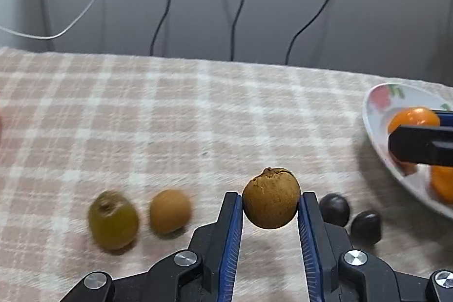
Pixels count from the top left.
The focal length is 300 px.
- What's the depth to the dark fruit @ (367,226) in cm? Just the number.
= 18.4
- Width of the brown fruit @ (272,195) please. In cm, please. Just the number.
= 2.3
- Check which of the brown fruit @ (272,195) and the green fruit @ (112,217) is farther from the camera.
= green fruit
